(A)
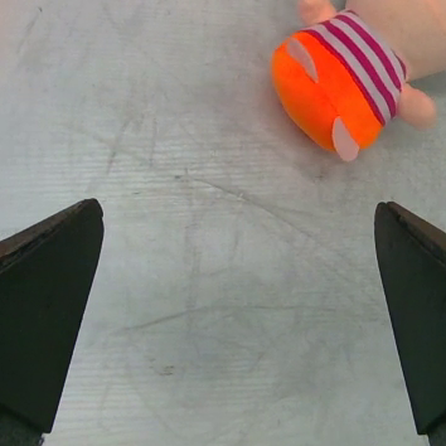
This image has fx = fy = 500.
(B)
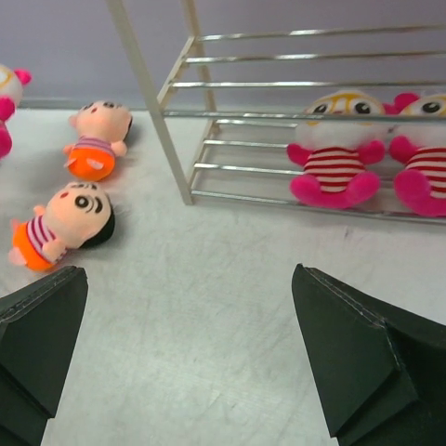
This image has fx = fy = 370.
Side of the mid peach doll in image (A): right.
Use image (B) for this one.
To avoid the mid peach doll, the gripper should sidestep right.
